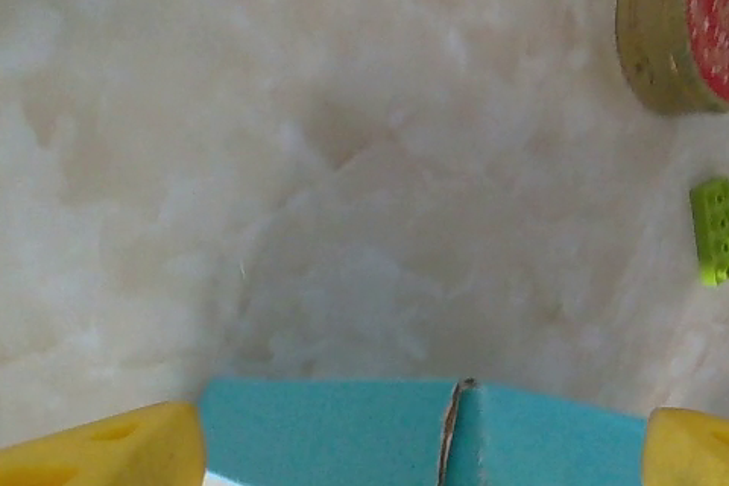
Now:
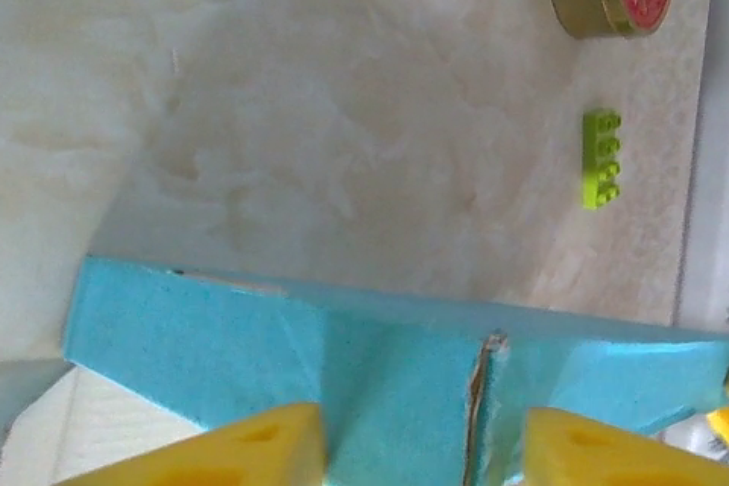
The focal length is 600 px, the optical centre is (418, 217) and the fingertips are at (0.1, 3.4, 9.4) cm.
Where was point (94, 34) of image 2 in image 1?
[175, 269]
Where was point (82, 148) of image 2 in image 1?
[174, 359]
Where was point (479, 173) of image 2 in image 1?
[563, 283]
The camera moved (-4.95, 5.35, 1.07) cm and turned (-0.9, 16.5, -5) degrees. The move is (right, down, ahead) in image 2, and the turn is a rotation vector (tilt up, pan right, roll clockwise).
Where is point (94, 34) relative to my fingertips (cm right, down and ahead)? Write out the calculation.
In image 1: (175, 269)
Lens distortion: small
With the camera's turn undone = (175, 269) rotated by (0.9, -16.5, 5) degrees = (-64, 234)
Parallax in y = 234 - 34 = 200 px
Pixels from centre = 234 - 217 = 17 px
Depth = (focal length * move down - pixels from centre * move ahead) / parallax = (600 * 5.35 - 17 * 1.07) / 200 = (3210 - 18.19) / 200 = 3191.81 / 200 = 16.0 cm
Right of the camera = (x - centre x) * depth / focal length = (94 - 418) * 16.0 / 600 = -8.6 cm
Down from the camera = (y - centre y) * depth / focal length = (34 - 217) * 16.0 / 600 = -4.9 cm
From the fingertips = (right, down, depth) - fingertips = (-8.6, -4.9, 16.0) - (0.1, 3.4, 9.4) = (-8.7, -8.3, 6.6) cm
Would closing now pinch that exact spot? no
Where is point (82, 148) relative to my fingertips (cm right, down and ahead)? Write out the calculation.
In image 1: (174, 359)
Lens distortion: small
With the camera's turn undone = (174, 359) rotated by (0.9, -16.5, 5) degrees = (-74, 341)
Parallax in y = 341 - 148 = 193 px
Pixels from centre = 341 - 217 = 124 px
Depth = (focal length * move down - pixels from centre * move ahead) / parallax = (600 * 5.35 - 124 * 1.07) / 193 = (3210 - 132.68) / 193 = 3077.32 / 193 = 15.9 cm
Right of the camera = (x - centre x) * depth / focal length = (82 - 418) * 15.9 / 600 = -8.9 cm
Down from the camera = (y - centre y) * depth / focal length = (148 - 217) * 15.9 / 600 = -1.8 cm
From the fingertips = (right, down, depth) - fingertips = (-8.9, -1.8, 15.9) - (0.1, 3.4, 9.4) = (-9.0, -5.2, 6.5) cm
Would closing now pinch that exact spot? no
